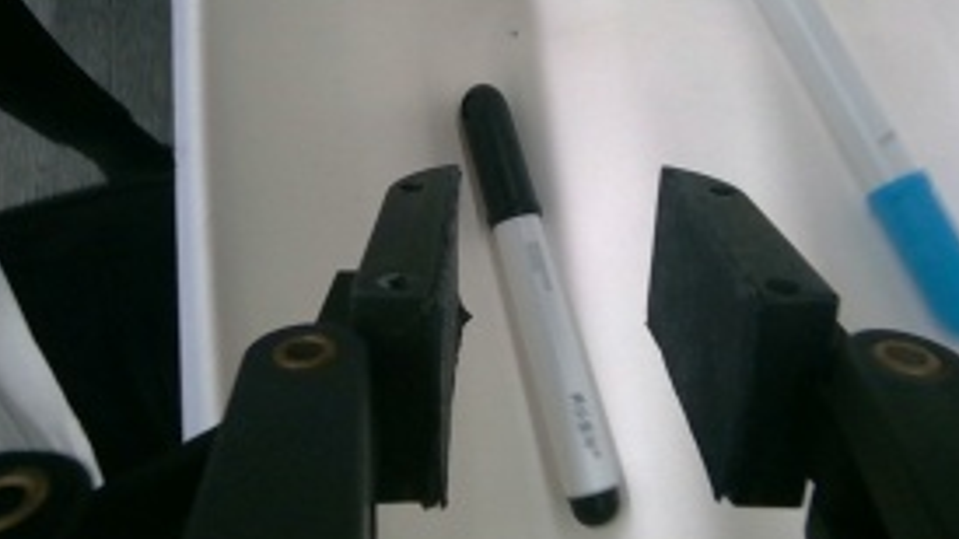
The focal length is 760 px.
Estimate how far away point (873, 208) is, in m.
0.220
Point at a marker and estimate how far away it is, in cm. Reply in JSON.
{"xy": [551, 355], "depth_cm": 21.9}
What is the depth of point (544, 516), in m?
0.217
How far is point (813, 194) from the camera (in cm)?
22.5
